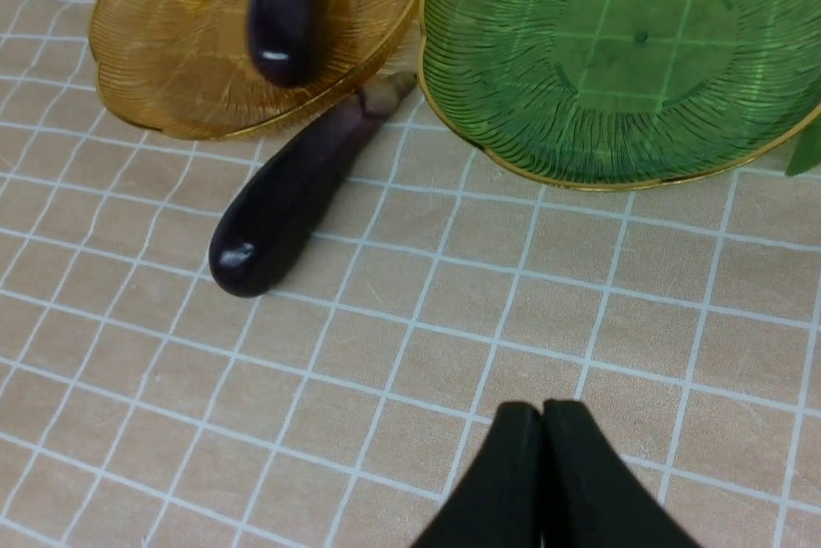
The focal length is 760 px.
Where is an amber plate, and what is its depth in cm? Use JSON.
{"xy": [178, 81], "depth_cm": 49.9}
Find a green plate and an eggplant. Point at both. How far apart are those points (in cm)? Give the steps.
Green plate: at (631, 64), depth ~ 40.4 cm
Eggplant: at (279, 206), depth ~ 41.1 cm
Offset across the image ~ 20.4 cm
Depth offset = 41.1 - 40.4 = 0.7 cm
Straight-line distance = sqrt(offset across the image**2 + depth offset**2) = sqrt(20.4**2 + 0.7**2) = 20.4 cm
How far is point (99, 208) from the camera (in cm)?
48.1
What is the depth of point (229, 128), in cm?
45.1
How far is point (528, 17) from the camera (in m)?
0.432
